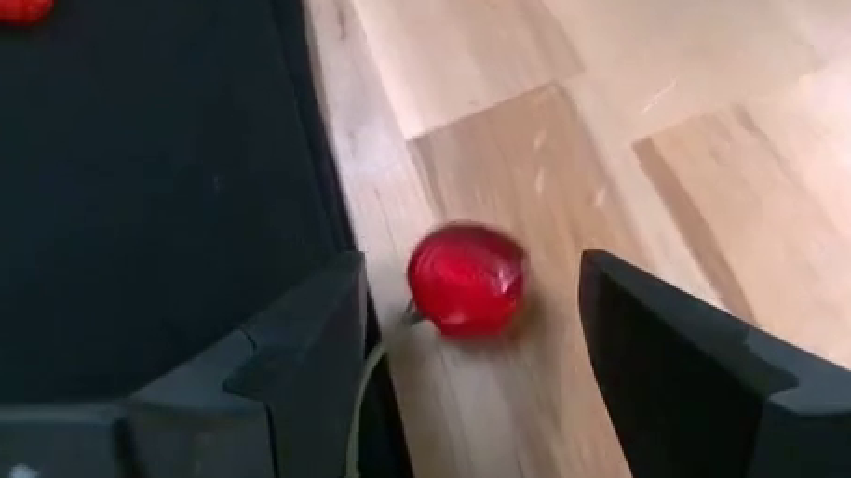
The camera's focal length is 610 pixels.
If the photo were rotated 180 degrees, which side would the black cloth at pixel (79, 196) end up on, right or left? Right.
Pushing the black cloth at pixel (79, 196) from its right side in the image, would it travel toward the edge or the middle of the photo? The edge.
